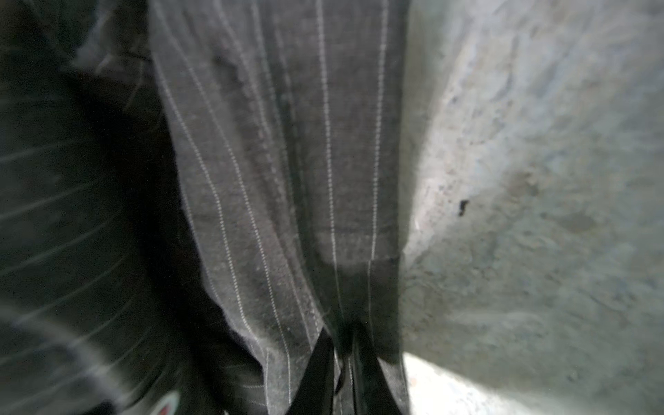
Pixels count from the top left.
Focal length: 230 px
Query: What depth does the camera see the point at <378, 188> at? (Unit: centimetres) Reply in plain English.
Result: From the lens, the point at <378, 188> is about 7.0 cm away.
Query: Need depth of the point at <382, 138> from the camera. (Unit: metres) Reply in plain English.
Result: The distance between the lens and the point at <382, 138> is 0.064 m.
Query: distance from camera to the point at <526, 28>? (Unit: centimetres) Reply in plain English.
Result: Along the camera's viewing axis, the point at <526, 28> is 4.7 cm out.
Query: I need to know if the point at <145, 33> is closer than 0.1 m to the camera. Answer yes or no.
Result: Yes.
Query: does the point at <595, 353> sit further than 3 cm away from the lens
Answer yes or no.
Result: Yes.
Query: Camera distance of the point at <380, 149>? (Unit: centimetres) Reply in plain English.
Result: The camera sees the point at <380, 149> at a depth of 6.5 cm.
